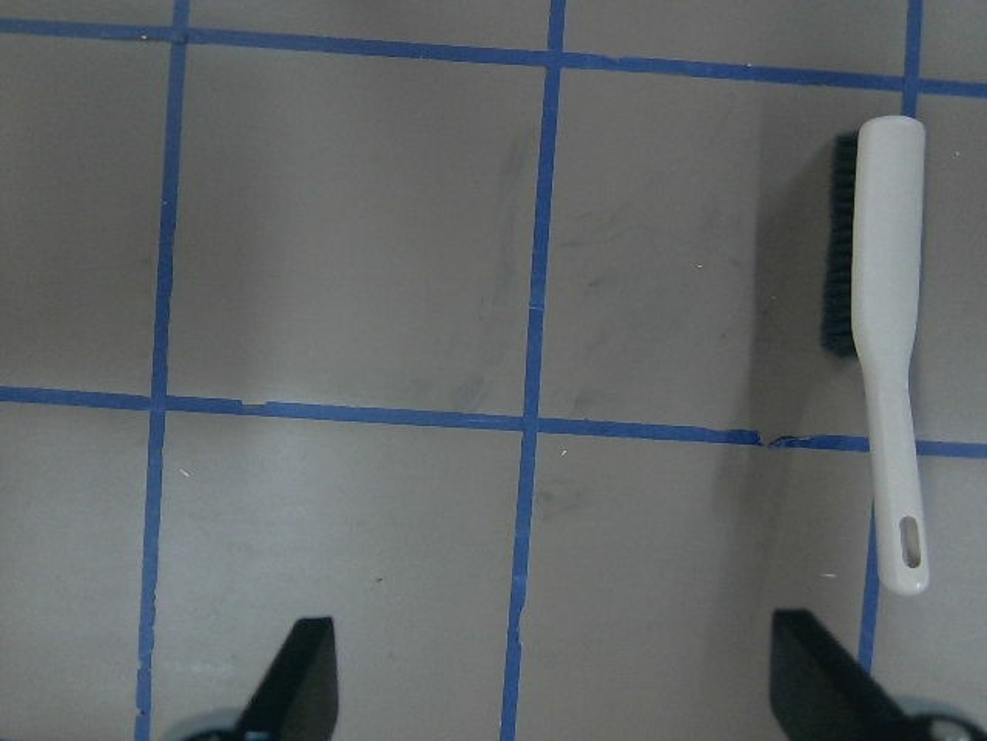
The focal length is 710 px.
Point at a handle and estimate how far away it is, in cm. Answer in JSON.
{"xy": [899, 517], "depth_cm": 39.7}
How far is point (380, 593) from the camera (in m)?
0.476
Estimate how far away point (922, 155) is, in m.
0.425
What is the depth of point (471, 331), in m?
0.471
